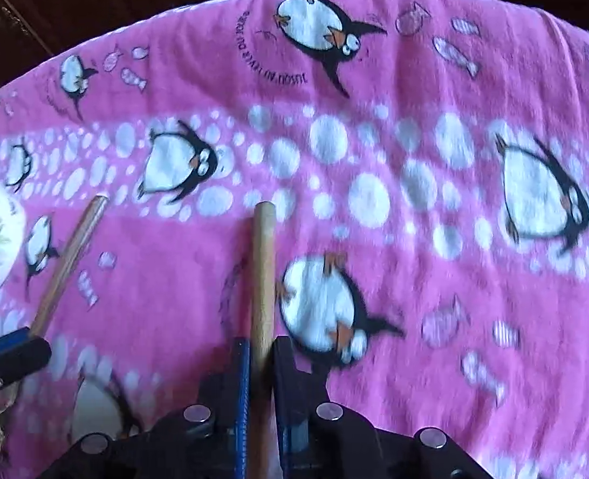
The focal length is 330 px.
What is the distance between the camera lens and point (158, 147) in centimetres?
18.2

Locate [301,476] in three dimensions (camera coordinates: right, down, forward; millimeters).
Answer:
(3, 53, 62)

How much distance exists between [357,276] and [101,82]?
0.703 feet

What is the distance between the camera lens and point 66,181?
0.644ft

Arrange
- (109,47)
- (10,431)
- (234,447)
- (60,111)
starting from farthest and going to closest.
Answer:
(60,111) → (109,47) → (10,431) → (234,447)

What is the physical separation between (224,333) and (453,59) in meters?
0.162

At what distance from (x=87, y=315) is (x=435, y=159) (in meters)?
0.186

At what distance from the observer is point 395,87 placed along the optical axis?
14.1 centimetres

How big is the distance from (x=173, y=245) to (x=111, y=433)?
0.314ft

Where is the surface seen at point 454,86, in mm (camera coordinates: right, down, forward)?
(76, -72, 131)

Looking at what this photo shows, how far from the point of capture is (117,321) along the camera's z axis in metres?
0.140

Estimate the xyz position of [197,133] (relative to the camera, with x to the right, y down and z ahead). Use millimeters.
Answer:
(-54, -61, 176)

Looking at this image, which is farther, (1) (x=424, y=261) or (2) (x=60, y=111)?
(2) (x=60, y=111)

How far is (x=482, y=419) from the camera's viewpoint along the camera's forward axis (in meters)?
0.093

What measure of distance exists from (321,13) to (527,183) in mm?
127

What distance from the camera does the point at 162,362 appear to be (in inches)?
5.01

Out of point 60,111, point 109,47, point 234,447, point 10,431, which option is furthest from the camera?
point 60,111

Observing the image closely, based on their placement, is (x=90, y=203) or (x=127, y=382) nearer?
(x=127, y=382)

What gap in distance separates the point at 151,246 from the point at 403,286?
11.8 centimetres

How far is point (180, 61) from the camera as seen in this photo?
17.1 cm

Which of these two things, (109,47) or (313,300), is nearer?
(313,300)

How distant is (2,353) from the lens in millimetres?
111

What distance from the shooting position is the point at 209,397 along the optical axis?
8.0cm
